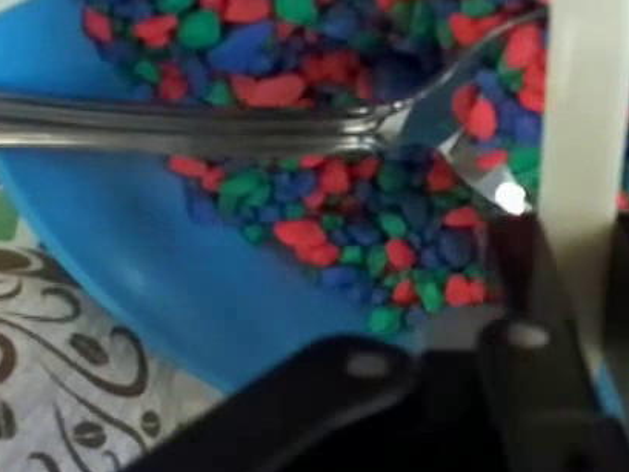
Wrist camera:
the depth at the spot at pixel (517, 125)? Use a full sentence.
The distance from the camera to the spot at pixel (517, 125) comes out to 19.4 cm.
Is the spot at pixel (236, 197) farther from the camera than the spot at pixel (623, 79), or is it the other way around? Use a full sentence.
Seen from the camera, of the spot at pixel (236, 197) and the spot at pixel (623, 79) the further one is the spot at pixel (236, 197).
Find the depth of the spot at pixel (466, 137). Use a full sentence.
The spot at pixel (466, 137) appears at a camera distance of 19.8 cm.
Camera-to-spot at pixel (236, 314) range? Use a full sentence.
The depth of the spot at pixel (236, 314) is 22.0 cm.
